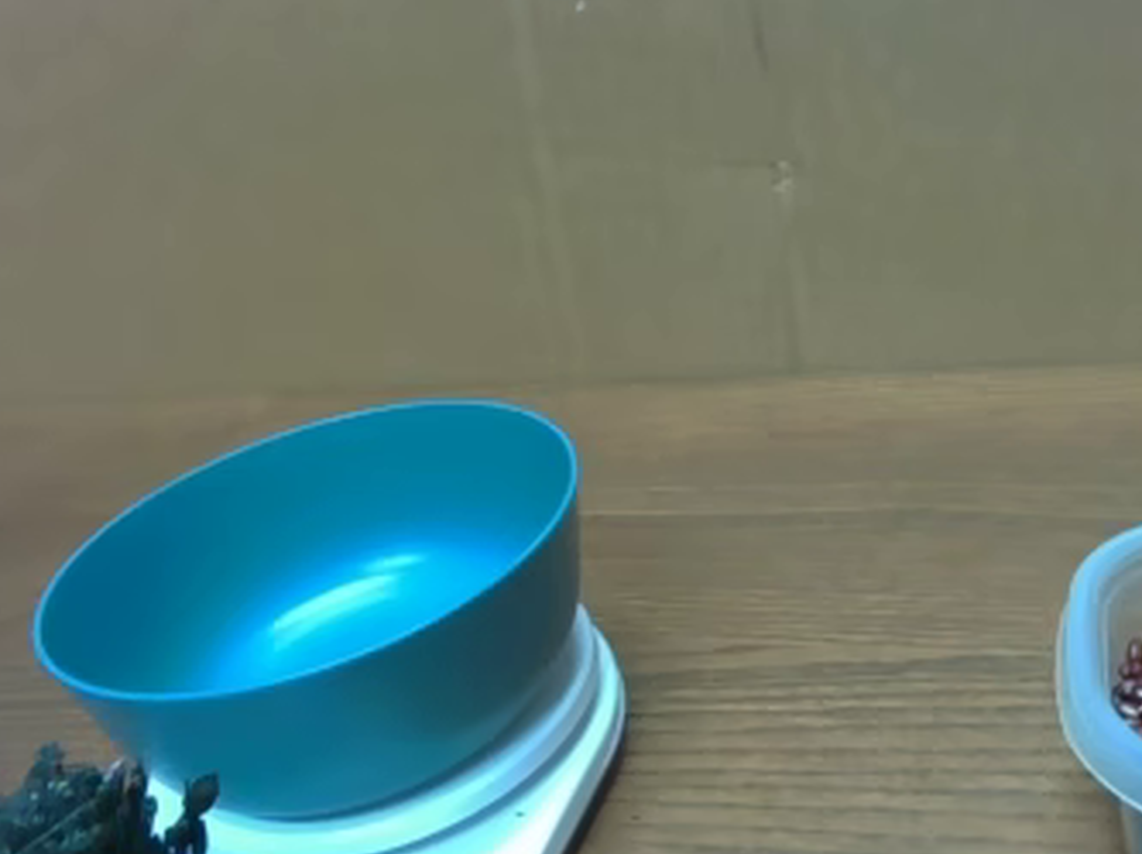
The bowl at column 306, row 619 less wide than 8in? Yes.
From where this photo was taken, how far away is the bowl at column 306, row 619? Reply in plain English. I'd say 16.2in.
